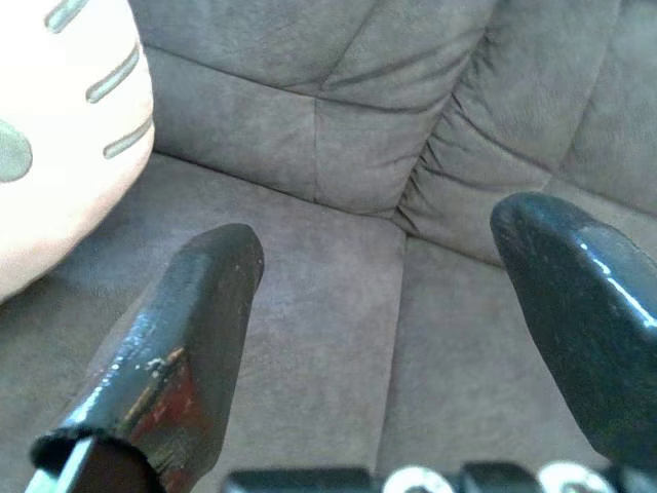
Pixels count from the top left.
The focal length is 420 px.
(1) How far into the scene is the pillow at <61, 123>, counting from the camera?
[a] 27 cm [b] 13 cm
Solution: a
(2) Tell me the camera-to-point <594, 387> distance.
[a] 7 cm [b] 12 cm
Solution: a
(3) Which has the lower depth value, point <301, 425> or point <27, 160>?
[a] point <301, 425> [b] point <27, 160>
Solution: b
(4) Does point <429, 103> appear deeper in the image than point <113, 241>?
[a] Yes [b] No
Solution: a
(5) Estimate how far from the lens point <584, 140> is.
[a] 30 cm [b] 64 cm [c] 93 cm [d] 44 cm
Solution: d
